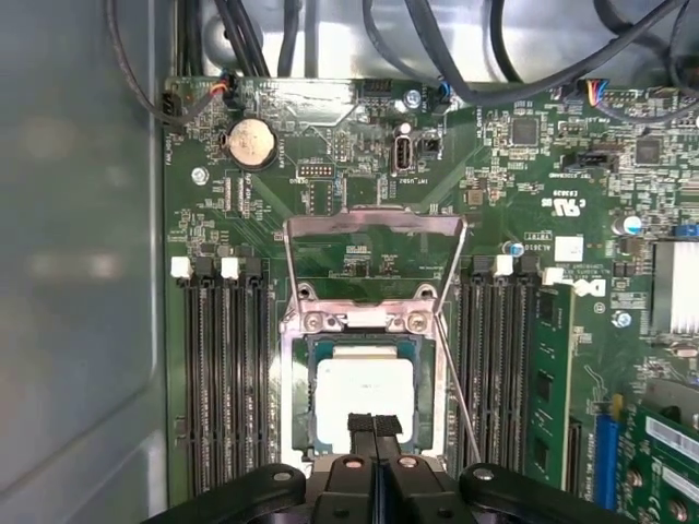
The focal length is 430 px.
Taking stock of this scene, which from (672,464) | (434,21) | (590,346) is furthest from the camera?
(590,346)

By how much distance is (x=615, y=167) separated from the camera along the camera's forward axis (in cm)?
19.7

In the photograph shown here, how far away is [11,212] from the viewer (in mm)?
105

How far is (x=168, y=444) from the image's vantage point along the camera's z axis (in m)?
0.201

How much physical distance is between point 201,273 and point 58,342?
63 mm

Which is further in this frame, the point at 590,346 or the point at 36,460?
the point at 590,346

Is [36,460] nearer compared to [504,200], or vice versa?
[36,460]

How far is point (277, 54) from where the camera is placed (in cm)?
20.8

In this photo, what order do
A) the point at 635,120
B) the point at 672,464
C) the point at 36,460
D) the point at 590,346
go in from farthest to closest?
the point at 590,346, the point at 635,120, the point at 672,464, the point at 36,460

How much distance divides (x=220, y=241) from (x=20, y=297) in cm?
9.3

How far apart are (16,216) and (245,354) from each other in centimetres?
11.0

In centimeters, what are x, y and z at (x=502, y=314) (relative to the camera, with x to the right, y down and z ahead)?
(7.1, 2.2, 20.0)

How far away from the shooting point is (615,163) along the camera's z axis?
0.197 metres

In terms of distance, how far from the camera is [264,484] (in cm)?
10.0

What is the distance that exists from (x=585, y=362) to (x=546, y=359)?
35mm

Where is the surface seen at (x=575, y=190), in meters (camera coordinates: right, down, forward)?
(0.105, -0.036, 0.200)

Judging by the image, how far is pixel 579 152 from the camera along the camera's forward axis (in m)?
0.195

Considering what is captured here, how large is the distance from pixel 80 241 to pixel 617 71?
0.243 m

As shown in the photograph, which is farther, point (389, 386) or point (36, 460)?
point (389, 386)

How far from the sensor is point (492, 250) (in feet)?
0.660

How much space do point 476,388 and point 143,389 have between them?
0.487 feet

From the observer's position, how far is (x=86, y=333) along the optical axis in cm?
14.0

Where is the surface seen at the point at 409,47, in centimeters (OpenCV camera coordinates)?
(2.9, -10.6, 20.7)
